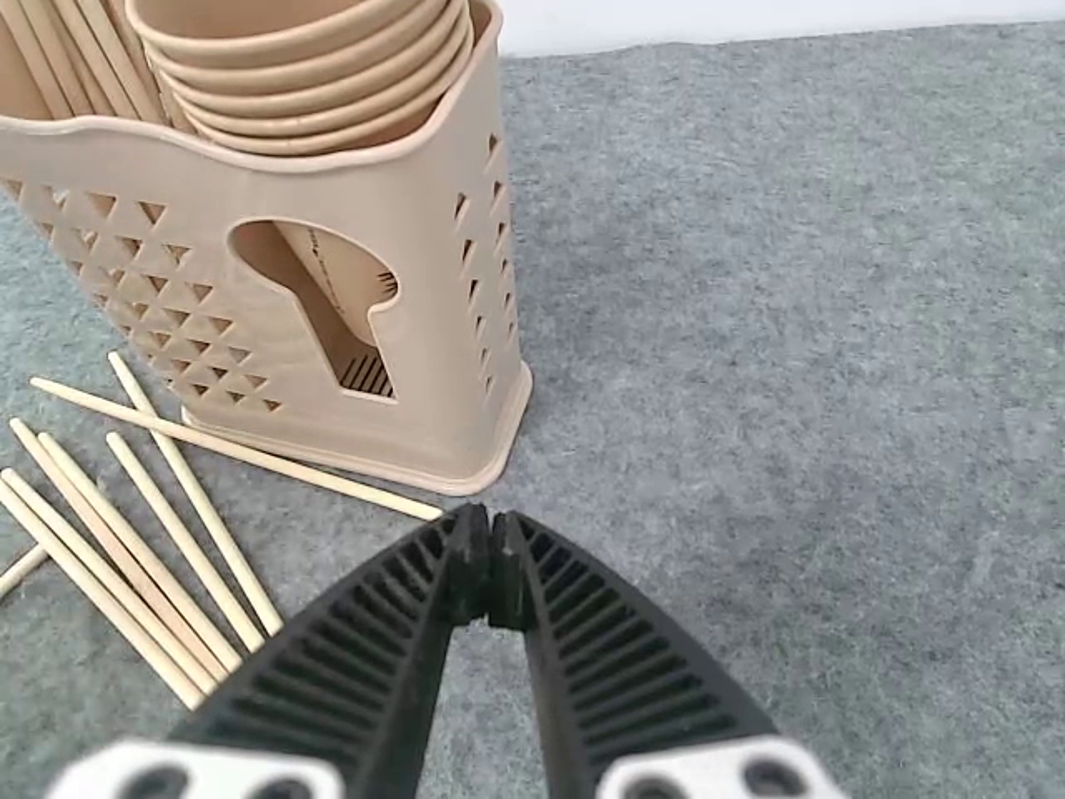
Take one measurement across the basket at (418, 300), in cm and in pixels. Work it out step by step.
Physical size ≈ 14.0 cm
Edges: (73, 272), (511, 244)
Size in the image = √((511 - 73)² + (272 - 244)²) = 439 px
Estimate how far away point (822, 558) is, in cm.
27.2
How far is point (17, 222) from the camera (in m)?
0.406
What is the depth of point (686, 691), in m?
0.090
